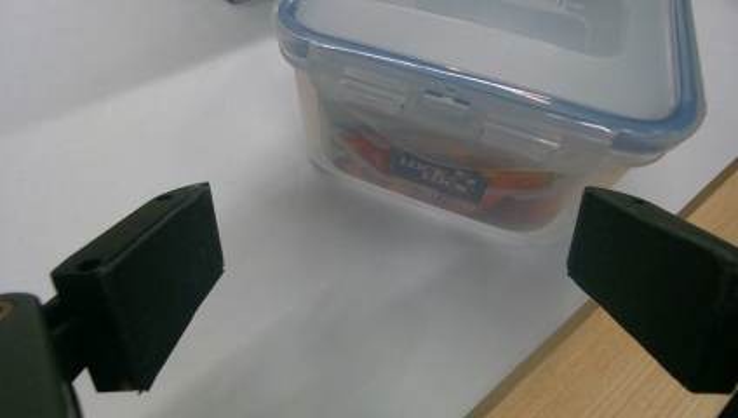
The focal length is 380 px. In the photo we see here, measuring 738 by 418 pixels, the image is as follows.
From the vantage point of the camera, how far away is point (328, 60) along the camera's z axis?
114 millimetres

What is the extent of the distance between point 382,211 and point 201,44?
15.0 cm

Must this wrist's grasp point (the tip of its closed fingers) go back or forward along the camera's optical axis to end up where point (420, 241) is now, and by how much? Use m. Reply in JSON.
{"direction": "forward", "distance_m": 0.039}

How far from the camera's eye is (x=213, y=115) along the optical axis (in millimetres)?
183

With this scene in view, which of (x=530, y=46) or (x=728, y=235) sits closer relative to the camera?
(x=728, y=235)

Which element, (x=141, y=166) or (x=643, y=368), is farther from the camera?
(x=141, y=166)

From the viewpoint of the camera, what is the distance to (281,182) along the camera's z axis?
0.535 feet

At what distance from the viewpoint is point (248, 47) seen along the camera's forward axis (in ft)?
0.702

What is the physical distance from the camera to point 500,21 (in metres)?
0.240

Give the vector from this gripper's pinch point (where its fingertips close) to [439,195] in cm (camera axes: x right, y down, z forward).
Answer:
(1.9, -0.7, 4.2)

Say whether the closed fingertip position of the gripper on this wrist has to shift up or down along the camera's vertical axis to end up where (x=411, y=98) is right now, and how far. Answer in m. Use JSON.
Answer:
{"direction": "up", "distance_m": 0.035}

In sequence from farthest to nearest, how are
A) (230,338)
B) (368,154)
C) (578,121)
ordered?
(368,154), (230,338), (578,121)

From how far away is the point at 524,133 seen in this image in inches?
4.28

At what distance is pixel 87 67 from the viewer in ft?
0.656

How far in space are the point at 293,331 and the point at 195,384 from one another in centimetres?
3.3

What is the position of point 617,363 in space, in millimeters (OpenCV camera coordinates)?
(87, 54, 131)

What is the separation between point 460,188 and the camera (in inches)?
5.75

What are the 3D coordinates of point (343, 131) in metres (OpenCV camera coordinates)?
(-0.010, -0.030, 0.145)

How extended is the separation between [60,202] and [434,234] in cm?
15.3

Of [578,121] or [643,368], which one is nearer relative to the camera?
[578,121]

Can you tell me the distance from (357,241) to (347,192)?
24mm

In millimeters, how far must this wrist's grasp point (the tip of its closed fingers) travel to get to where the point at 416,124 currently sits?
32

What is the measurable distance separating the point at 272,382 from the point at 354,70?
0.100m

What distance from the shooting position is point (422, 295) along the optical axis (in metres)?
0.138

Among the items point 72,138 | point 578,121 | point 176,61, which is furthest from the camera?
point 176,61

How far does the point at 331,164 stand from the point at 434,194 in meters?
0.046

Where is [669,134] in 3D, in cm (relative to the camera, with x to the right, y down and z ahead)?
(7.8, -1.9, 9.8)
